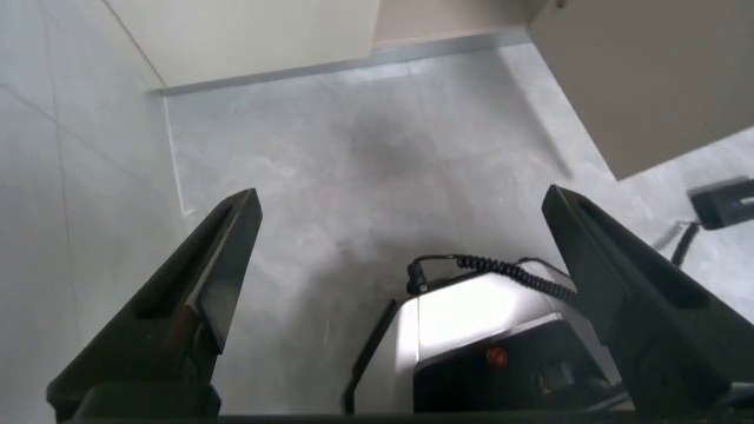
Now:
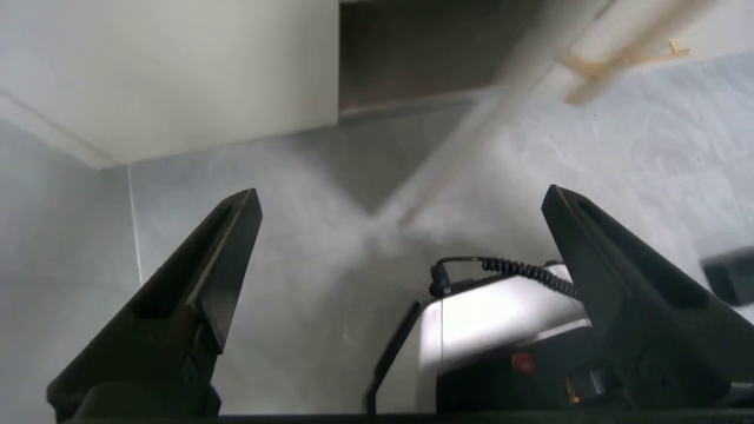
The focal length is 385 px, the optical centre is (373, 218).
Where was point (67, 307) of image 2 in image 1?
[134, 205]
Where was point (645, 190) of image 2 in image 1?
hidden
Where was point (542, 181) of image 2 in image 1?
[547, 122]
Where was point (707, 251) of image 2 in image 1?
[693, 183]
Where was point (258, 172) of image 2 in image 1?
[289, 109]
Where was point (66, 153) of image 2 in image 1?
[127, 67]
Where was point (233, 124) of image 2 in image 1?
[280, 46]
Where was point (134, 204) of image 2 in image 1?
[173, 136]
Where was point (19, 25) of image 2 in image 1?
out of view
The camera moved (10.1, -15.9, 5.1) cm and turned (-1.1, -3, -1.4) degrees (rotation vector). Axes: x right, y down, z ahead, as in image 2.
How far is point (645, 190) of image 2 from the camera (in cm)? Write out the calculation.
In image 1: hidden, so can't triangulate
Depth ≈ 87.2 cm
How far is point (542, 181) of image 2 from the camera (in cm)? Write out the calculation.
In image 1: (547, 122)
Lens distortion: small
Without the rotation = (547, 122) rotated by (1.1, 3, 1.4) degrees = (575, 116)
Parallax in y = 116 - 181 = -65 px
Pixels from centre = 116 - 218 = -102 px
Depth = (focal length * move down - pixels from centre * move ahead) / parallax = (385 * (-15.9) - (-102) * 5.1) / (-65) = (-6121.5 - (-520.2)) / (-65) = -5601.3 / (-65) = 86.2 cm
